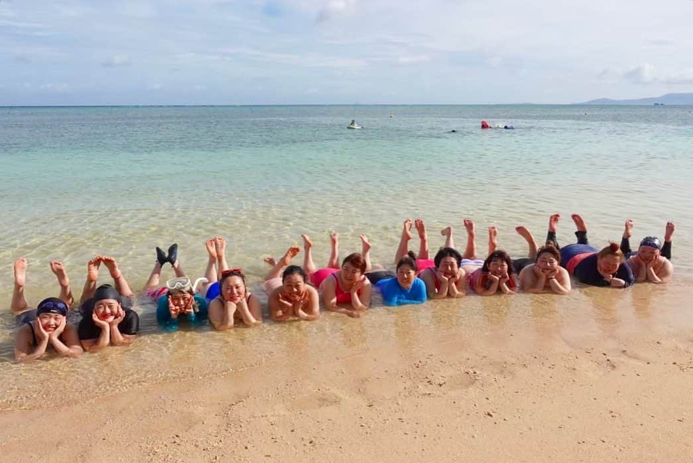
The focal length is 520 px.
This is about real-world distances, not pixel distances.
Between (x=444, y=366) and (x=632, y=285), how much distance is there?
358 centimetres

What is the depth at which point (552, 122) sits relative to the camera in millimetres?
58594

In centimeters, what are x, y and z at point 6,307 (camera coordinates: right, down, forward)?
(-395, 88, 610)

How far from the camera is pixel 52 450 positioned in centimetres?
339

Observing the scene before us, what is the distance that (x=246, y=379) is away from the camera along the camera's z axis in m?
4.34

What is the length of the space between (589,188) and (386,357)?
10.9 m

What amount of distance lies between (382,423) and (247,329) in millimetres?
2291

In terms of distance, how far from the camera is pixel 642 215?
1040 cm

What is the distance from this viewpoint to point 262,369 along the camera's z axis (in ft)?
14.8

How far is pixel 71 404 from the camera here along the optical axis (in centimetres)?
399

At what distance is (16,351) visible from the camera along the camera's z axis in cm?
478

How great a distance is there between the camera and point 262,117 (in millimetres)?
79688

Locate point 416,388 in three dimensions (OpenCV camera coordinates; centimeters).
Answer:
(55, 122, 409)

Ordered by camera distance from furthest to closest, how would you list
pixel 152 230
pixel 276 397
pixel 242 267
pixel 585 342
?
pixel 152 230 > pixel 242 267 > pixel 585 342 > pixel 276 397

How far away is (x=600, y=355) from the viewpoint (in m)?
4.63

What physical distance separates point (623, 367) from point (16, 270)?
20.6 feet

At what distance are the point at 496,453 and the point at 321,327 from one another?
2576 millimetres

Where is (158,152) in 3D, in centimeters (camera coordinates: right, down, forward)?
(-819, -346, 2286)

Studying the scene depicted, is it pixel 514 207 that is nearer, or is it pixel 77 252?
pixel 77 252

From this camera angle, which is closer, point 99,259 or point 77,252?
point 99,259

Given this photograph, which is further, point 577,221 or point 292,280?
point 577,221

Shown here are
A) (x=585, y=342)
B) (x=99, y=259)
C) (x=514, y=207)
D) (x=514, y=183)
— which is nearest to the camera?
(x=585, y=342)

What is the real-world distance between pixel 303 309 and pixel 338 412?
2.18 meters
